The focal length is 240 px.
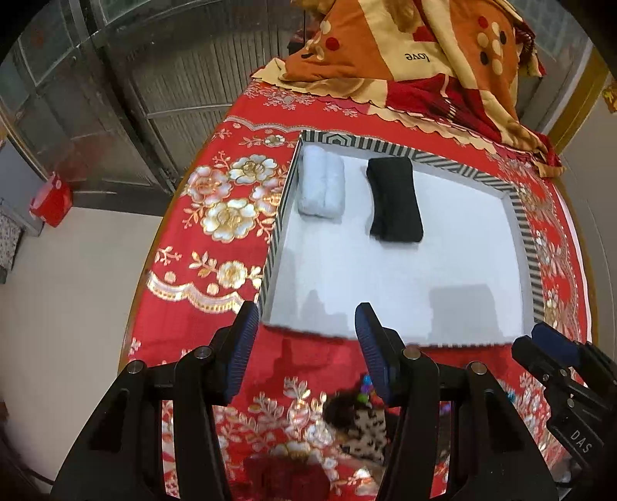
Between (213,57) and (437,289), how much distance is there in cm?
84.1

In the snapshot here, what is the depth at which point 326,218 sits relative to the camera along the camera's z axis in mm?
253

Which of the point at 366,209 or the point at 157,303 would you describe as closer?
the point at 157,303

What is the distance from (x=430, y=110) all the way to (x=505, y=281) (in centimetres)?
32.9

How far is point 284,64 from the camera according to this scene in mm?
380

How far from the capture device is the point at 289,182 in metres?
0.235

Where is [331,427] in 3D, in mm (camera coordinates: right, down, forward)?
(23, 158, 171)

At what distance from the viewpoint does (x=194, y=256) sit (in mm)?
234

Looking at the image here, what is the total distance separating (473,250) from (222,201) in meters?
0.310

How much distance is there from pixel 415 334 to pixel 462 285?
84 mm

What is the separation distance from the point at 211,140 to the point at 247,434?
0.358 meters

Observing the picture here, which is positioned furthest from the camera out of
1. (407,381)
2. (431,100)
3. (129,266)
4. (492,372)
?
(129,266)

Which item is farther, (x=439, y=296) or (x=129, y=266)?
(x=129, y=266)

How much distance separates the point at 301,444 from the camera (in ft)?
0.535

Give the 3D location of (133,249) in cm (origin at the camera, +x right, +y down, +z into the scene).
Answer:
(-102.1, -1.7, 114.6)

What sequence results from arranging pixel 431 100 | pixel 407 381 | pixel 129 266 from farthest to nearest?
pixel 129 266, pixel 431 100, pixel 407 381

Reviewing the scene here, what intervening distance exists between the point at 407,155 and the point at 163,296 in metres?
0.329

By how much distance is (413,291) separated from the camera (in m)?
0.221

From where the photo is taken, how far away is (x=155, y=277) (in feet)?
0.698

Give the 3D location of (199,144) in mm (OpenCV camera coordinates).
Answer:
(-471, -480, 912)

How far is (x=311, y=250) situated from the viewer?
0.238 meters

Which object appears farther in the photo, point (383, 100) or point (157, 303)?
point (383, 100)

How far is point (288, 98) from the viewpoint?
1.183 ft
